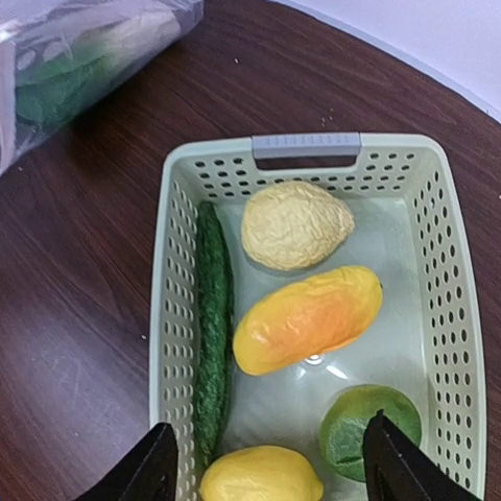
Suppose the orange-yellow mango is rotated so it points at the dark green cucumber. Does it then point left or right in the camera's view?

Left

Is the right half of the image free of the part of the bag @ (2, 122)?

Yes

